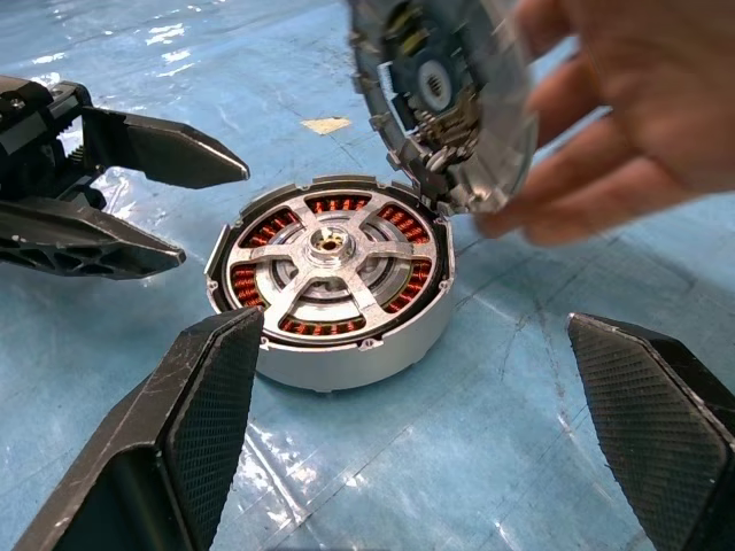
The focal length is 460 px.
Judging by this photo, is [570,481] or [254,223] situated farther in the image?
[254,223]

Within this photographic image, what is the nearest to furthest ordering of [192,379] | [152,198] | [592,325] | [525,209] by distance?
[192,379] → [592,325] → [525,209] → [152,198]

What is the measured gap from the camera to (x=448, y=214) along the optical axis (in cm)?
17.3

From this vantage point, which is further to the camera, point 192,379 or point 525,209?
point 525,209

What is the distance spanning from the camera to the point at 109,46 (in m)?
0.467

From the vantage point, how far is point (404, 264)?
0.167 meters

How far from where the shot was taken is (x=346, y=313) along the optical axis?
15.5cm

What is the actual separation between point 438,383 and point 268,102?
25.7 centimetres

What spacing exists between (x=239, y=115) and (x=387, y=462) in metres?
0.268

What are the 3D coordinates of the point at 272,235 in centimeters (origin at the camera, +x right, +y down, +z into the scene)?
(-3.6, -1.6, 18.3)

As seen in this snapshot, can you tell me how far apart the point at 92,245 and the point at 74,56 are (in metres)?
0.437

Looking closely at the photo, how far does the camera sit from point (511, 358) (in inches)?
6.55

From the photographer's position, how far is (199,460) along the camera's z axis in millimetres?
66

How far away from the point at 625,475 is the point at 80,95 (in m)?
0.218

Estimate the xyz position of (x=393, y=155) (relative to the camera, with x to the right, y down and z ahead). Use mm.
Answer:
(12, -48, 181)

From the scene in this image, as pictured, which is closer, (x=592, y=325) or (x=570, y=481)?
(x=592, y=325)

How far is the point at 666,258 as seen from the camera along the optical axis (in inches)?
7.45

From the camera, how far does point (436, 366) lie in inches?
6.64

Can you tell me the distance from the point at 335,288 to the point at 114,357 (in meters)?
0.101

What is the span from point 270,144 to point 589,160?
0.204 meters

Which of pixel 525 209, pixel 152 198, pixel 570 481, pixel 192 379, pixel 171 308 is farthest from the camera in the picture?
pixel 152 198

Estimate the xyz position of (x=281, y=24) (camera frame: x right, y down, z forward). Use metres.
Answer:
(-0.081, -0.256, 0.455)

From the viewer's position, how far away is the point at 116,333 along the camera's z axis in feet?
0.645
